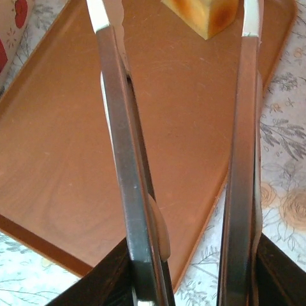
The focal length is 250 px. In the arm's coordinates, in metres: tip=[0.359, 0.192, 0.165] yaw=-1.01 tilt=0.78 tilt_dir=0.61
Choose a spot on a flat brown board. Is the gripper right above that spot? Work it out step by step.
Flat brown board: pixel (60, 146)
Going straight down, the gripper lands at: (200, 235)
Error right in the picture ≈ -0.151 m
Error up in the picture ≈ 0.094 m
Picture right, in the arm's axes = (cos(yaw), sin(yaw)) = (cos(-1.01), sin(-1.01)) = (0.532, -0.847)
Picture up, in the arm's axes = (-sin(yaw), cos(yaw)) = (0.847, 0.532)
Move = error right · picture right + error up · picture up = -0.151 · (0.532, -0.847) + 0.094 · (0.847, 0.532) = (-0.001, 0.178) m
Target = tip + move = (0.359, 0.192) + (-0.001, 0.178) = (0.358, 0.370) m
Length of the move = √((-0.001)² + 0.178²) = 0.178 m
Lined up (within 0.02 m)? 0.178 ≥ 0.02, so no
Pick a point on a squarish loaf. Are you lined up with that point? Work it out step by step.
Squarish loaf: pixel (203, 15)
Going straight down, the gripper lands at: (200, 235)
Error right in the picture ≈ 0.009 m
Error up in the picture ≈ 0.222 m
Picture right, in the arm's axes = (cos(yaw), sin(yaw)) = (cos(-1.01), sin(-1.01)) = (0.532, -0.847)
Picture up, in the arm's axes = (-sin(yaw), cos(yaw)) = (0.847, 0.532)
Move = error right · picture right + error up · picture up = 0.009 · (0.532, -0.847) + 0.222 · (0.847, 0.532) = (0.193, 0.110) m
Target = tip + move = (0.359, 0.192) + (0.193, 0.110) = (0.552, 0.302) m
Length of the move = √(0.193² + 0.110²) = 0.222 m
Lined up (within 0.02 m)? 0.222 ≥ 0.02, so no
